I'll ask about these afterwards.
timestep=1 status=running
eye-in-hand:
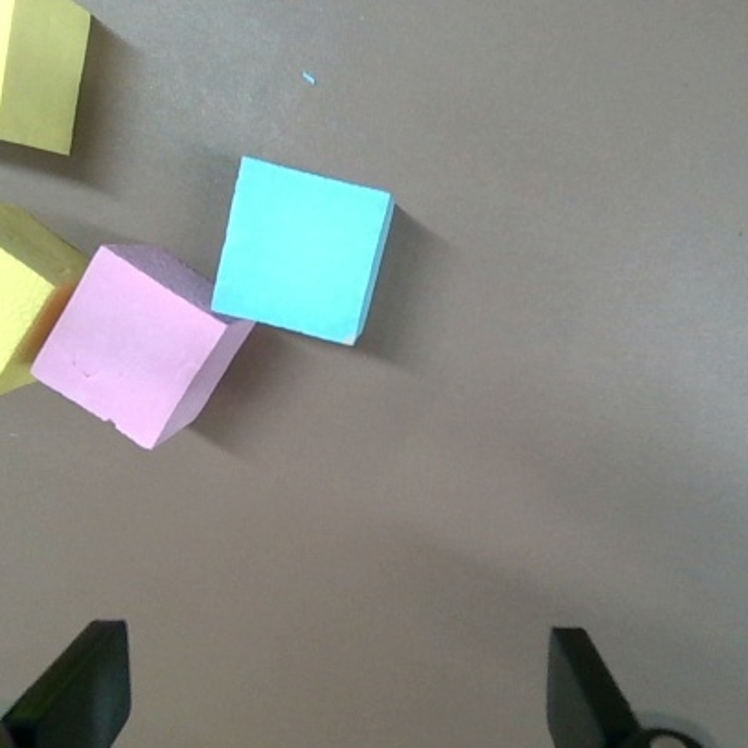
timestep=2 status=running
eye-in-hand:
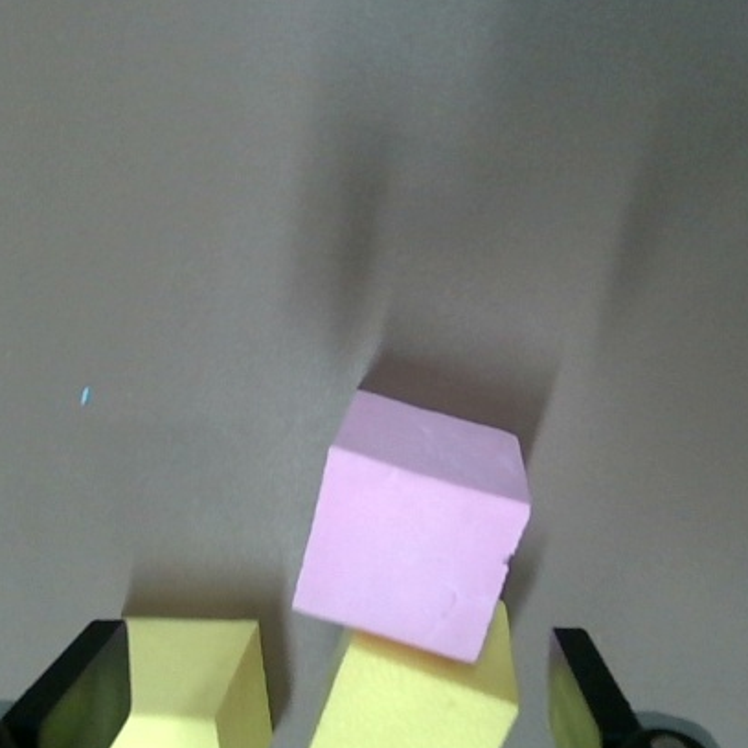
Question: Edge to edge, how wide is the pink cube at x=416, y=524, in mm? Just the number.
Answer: 61

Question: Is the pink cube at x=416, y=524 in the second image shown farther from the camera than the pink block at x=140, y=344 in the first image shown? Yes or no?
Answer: No.

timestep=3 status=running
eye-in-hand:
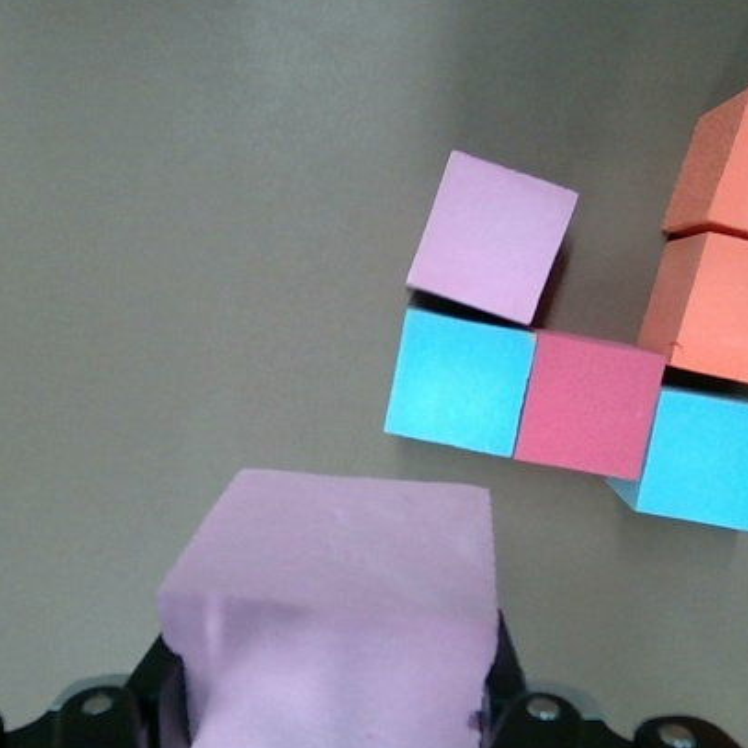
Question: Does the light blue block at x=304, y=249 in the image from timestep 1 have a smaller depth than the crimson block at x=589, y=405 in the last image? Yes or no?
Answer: Yes.

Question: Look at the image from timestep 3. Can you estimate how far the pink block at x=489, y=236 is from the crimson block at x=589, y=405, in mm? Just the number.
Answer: 89

